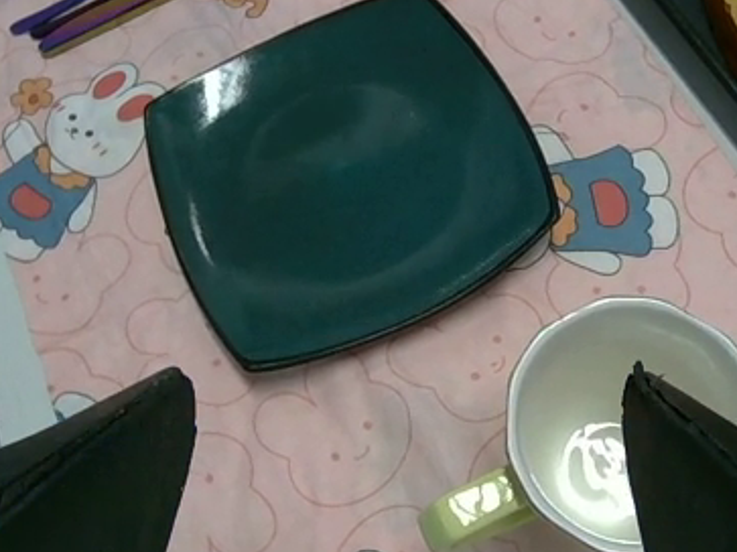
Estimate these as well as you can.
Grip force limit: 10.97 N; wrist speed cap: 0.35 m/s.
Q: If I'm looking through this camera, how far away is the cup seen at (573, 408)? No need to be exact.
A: 0.27m.
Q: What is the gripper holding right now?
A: Nothing.
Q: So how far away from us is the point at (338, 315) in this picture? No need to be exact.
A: 0.38m.
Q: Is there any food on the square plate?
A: No, it's empty.
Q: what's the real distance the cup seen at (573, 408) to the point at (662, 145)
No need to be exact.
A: 0.19m.
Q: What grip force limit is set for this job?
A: The grip force limit is 10.97 N.
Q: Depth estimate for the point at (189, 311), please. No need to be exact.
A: 0.42m.
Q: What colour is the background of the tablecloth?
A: The tablecloth's background is pink.
